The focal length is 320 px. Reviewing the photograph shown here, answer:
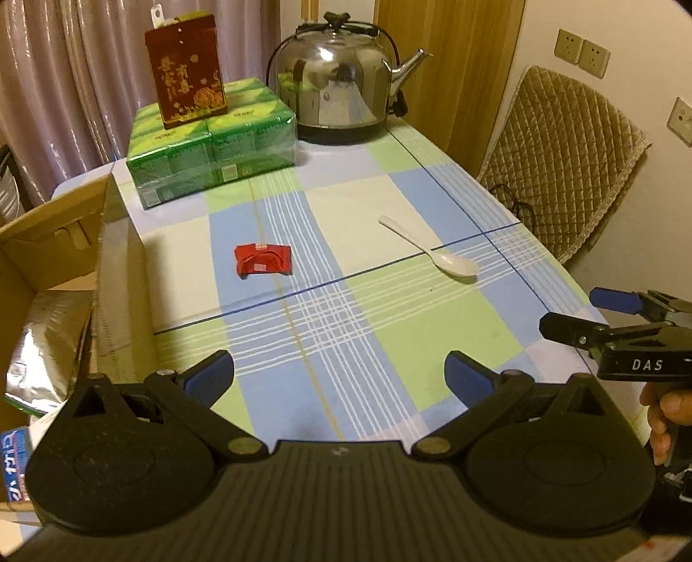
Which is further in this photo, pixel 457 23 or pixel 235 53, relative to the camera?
pixel 235 53

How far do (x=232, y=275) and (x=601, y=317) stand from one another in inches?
19.79

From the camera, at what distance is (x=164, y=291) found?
13.70 inches

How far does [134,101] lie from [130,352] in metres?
1.373

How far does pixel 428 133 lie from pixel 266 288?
735 millimetres

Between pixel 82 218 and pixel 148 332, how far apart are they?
0.169 metres

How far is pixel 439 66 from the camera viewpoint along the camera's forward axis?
0.684 metres

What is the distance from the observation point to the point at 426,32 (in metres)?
0.593

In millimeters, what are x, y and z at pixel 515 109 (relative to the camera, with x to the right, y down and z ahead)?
(515, -490, 753)

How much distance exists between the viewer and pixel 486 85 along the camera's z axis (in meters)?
0.788

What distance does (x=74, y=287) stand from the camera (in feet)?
1.093

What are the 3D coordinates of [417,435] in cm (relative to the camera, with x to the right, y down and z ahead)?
(7.0, 14.4, 26.1)

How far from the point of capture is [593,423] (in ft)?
0.168

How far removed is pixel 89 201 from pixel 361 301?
1.129 feet

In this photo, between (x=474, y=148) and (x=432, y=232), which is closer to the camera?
(x=432, y=232)

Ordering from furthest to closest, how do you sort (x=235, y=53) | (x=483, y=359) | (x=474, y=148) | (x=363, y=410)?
(x=235, y=53) → (x=474, y=148) → (x=483, y=359) → (x=363, y=410)

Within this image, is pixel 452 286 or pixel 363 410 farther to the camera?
pixel 452 286

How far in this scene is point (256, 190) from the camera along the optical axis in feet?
1.547

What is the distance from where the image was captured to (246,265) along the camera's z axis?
1.191ft

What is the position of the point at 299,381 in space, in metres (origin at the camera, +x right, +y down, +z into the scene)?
(-0.038, 0.100, 0.293)

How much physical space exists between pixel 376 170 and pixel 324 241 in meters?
0.188

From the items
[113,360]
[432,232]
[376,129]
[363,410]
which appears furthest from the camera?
[376,129]

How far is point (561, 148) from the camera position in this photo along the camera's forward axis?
2.182 feet
